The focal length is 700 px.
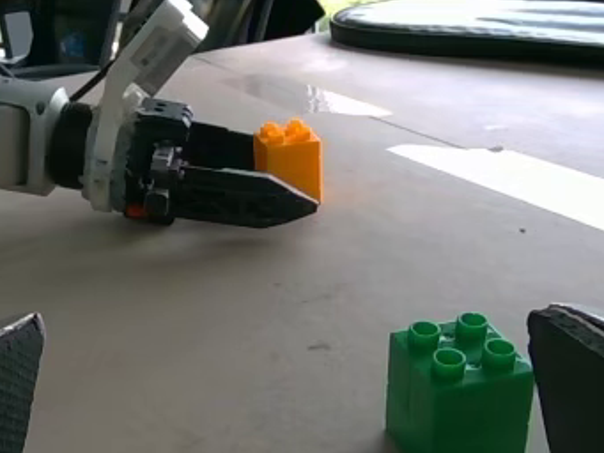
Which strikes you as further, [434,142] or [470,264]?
[434,142]

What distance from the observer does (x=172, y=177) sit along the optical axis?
0.350 meters

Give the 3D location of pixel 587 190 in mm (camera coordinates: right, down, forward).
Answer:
(157, -20, 406)

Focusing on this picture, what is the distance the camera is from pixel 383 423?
23.3 centimetres

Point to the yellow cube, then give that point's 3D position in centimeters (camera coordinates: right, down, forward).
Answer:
(289,160), at (-0.7, -3.5, 37.6)

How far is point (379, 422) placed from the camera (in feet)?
0.767

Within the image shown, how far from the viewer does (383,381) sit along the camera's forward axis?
25.3 centimetres

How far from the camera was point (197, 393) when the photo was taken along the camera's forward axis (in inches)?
9.69

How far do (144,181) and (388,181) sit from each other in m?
0.149

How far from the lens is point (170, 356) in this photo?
0.873 ft

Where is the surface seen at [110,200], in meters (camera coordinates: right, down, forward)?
(-0.100, -0.013, 0.359)

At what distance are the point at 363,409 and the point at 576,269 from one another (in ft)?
0.451

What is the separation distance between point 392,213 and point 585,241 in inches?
3.75

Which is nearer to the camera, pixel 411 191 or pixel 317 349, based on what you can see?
pixel 317 349

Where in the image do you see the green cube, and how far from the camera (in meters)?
[461,402], 0.196 meters

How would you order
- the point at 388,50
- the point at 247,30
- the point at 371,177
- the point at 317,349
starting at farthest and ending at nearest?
the point at 247,30
the point at 388,50
the point at 371,177
the point at 317,349

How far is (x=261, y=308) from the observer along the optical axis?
0.297 meters

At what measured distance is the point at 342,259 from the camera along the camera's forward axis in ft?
1.107

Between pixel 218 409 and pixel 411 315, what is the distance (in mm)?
94
